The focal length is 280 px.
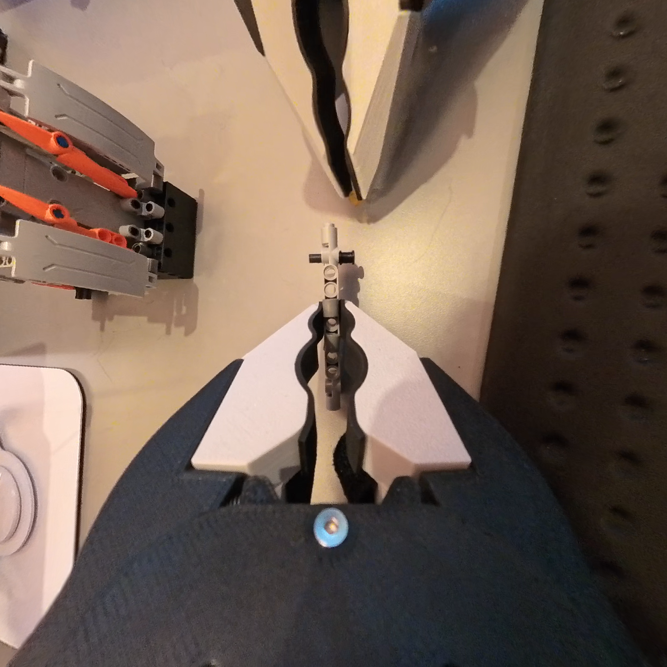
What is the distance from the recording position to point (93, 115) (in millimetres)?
132

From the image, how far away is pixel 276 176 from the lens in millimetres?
181

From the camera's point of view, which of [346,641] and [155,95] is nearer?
[346,641]

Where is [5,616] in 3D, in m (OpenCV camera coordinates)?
(-0.272, 0.235, 0.232)

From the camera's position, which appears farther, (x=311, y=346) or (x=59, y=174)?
(x=59, y=174)

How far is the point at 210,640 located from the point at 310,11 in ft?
0.588

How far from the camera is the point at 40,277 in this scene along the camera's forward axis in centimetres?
11.9

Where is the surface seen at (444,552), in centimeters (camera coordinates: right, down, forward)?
(1.8, 3.6, 4.6)

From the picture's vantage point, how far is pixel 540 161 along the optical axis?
0.414ft

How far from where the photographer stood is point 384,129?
0.116 metres

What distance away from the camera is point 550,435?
4.55 inches

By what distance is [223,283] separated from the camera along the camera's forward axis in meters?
0.189

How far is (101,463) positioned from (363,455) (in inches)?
9.58

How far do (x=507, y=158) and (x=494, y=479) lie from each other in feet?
0.511

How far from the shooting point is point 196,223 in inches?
7.77

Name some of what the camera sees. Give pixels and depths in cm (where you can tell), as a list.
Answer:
- thin grey beam assembly (330, 278): 12.9 cm
- dark perforated mat (595, 288): 11.3 cm
- white tray (43, 469): 22.7 cm
- stud (355, 202)

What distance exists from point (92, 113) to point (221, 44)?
0.125 metres

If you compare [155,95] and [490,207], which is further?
[155,95]
